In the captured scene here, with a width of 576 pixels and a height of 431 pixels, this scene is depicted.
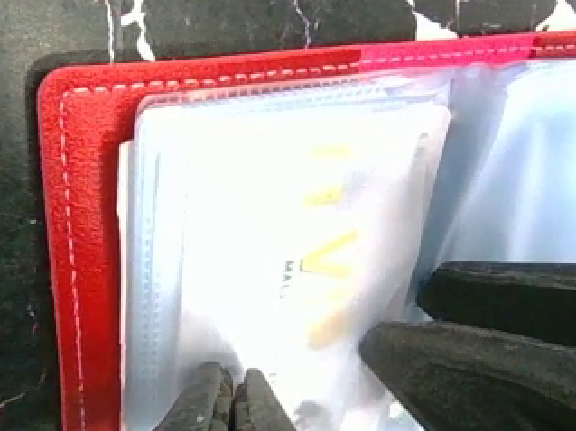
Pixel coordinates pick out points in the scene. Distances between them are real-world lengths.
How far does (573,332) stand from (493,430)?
0.096ft

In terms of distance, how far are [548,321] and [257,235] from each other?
0.064 metres

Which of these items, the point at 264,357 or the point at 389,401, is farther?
the point at 389,401

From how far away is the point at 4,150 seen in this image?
0.399 feet

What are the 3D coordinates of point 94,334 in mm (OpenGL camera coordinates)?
(-36, -22, -142)

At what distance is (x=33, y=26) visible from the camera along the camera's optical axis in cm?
11.7

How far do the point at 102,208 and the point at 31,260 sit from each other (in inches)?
0.59

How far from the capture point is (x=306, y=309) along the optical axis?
0.503 feet

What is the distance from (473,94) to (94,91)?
76mm

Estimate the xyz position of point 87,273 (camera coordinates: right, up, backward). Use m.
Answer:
(-0.036, -0.010, -0.136)

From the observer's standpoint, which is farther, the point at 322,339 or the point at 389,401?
the point at 389,401

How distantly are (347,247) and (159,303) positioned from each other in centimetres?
3.8

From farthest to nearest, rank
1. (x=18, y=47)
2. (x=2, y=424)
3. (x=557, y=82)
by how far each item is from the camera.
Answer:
(x=557, y=82), (x=2, y=424), (x=18, y=47)

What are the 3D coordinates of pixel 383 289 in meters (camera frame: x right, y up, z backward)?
(0.020, -0.016, -0.163)

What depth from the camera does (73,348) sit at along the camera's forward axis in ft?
0.460

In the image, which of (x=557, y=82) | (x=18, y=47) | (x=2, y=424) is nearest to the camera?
(x=18, y=47)

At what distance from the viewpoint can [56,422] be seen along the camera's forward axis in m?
0.146

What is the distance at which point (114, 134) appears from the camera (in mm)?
129

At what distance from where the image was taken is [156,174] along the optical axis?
0.127m

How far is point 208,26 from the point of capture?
131 millimetres

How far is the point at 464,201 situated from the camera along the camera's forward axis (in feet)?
0.547

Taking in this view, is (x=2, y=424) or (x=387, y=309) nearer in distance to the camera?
(x=2, y=424)
